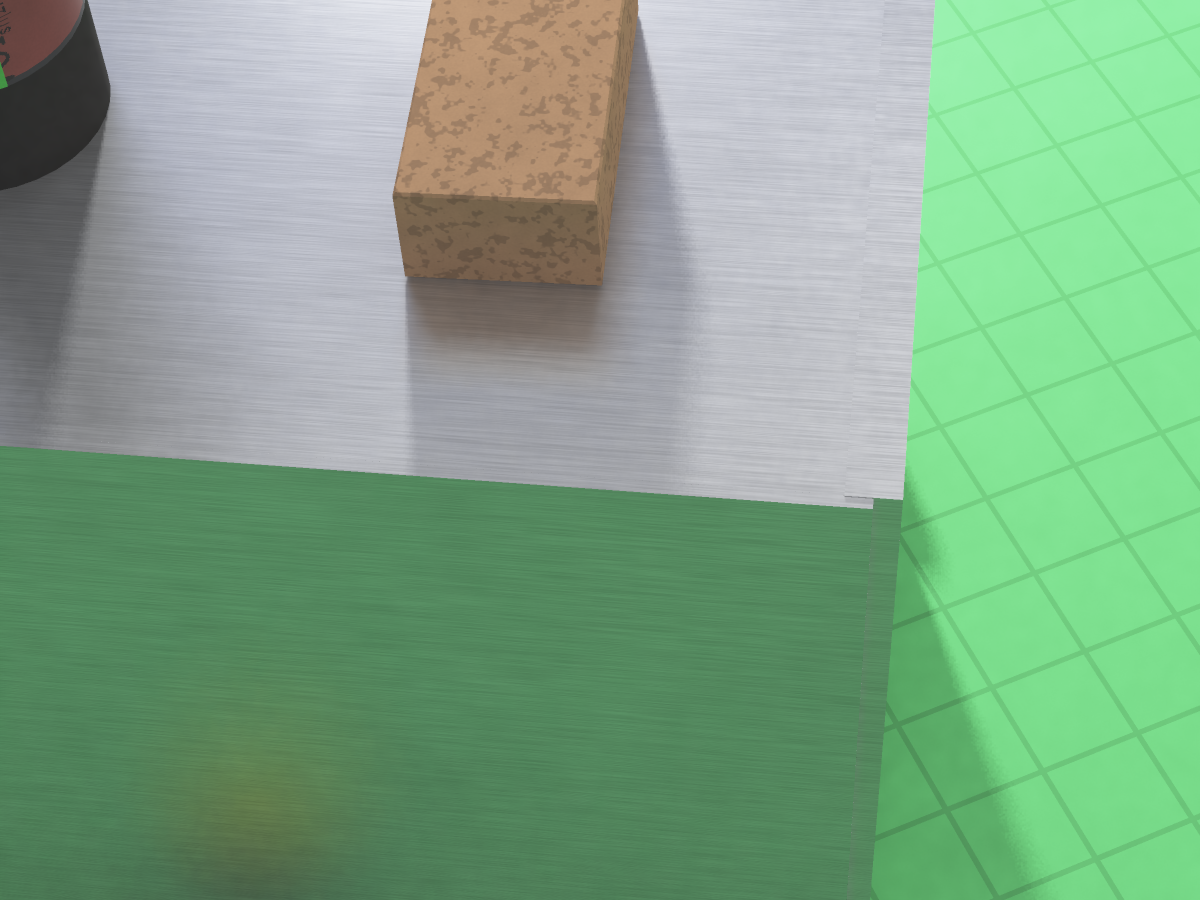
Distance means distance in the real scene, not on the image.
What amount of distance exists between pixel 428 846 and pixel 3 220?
264mm

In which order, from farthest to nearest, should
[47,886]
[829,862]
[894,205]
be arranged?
[47,886] > [829,862] > [894,205]

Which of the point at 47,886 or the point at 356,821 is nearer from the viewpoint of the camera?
the point at 356,821

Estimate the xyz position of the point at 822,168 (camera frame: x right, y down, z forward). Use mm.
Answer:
(68, -86, 780)

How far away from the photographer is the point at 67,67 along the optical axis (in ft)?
2.54

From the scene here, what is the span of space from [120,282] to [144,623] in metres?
0.11

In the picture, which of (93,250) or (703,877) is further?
(703,877)

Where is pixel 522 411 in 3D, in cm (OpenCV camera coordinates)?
(-2.2, -1.1, 72.8)

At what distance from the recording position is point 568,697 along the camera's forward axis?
800 millimetres

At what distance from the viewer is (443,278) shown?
0.76 m

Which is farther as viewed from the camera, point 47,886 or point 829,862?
point 47,886

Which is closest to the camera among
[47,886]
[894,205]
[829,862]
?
[894,205]

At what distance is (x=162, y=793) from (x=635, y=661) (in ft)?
0.66

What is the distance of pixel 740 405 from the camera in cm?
72.6

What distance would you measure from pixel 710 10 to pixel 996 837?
1.234ft

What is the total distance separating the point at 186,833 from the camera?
0.90 m

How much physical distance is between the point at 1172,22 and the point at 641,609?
2.179ft

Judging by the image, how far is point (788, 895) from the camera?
88.6cm

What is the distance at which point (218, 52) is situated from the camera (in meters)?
0.82

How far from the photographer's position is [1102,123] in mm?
1257

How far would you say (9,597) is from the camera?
793 mm

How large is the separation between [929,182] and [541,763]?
19.63 inches

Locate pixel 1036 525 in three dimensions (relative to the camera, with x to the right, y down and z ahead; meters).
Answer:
(0.189, 0.033, 1.113)
